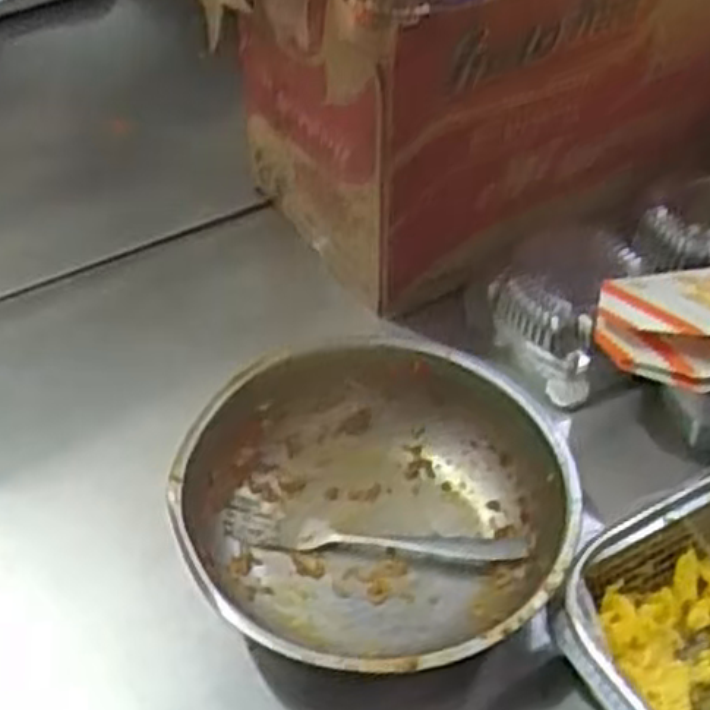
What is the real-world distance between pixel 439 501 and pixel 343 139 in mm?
250

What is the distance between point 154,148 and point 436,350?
523 mm

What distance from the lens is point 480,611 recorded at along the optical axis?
1.989 ft

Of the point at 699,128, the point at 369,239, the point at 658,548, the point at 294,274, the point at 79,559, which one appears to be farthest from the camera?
the point at 294,274

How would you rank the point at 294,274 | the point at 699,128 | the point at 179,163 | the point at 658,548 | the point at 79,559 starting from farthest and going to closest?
the point at 179,163 > the point at 294,274 > the point at 699,128 > the point at 79,559 > the point at 658,548

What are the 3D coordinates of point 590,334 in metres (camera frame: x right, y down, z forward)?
(0.157, -0.014, 0.725)

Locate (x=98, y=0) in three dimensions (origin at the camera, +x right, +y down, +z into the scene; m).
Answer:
(-0.269, -0.371, 1.142)

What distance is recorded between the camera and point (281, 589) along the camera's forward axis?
0.625 meters

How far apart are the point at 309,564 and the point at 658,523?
20.1 cm

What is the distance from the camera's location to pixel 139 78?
3.627 feet

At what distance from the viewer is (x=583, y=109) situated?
0.758 meters

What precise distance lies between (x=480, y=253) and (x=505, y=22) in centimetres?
18.2

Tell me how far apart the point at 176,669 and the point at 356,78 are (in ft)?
1.238

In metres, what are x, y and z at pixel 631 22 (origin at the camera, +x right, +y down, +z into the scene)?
(0.190, -0.228, 0.750)

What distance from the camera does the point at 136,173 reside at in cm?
110.2

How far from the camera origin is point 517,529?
64.2 cm

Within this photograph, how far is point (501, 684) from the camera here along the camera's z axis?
1.953 ft

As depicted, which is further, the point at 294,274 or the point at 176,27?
the point at 176,27

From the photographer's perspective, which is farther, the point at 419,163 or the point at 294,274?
the point at 294,274

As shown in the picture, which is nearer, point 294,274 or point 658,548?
point 658,548

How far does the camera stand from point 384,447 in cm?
69.4

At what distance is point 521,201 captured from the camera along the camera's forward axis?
78.7 centimetres

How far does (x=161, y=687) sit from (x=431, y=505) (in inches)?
7.60
